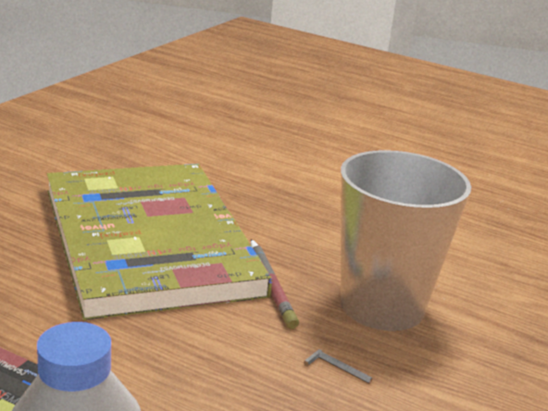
Input: How far is the point at [444, 278] away from the cup seen at [395, 234]?
Output: It's about 138mm.
Input: Tell me how far into the scene the point at [60, 207] sits, measured from the camera.
Output: The point at [60, 207] sits about 698mm away.
Input: What's the z-distance of the cup seen at [395, 234] from the camera?
Output: It's 571mm away.
Input: Guess how far the book seen at [152, 241] is from the lens.
Output: Roughly 664mm.
Input: Give me the depth of the pen seen at [278, 292].
Output: Looks like 633mm.
Input: Looking at this photo, what's the depth of the hex key seen at [337, 365]?
Output: Estimated at 572mm.
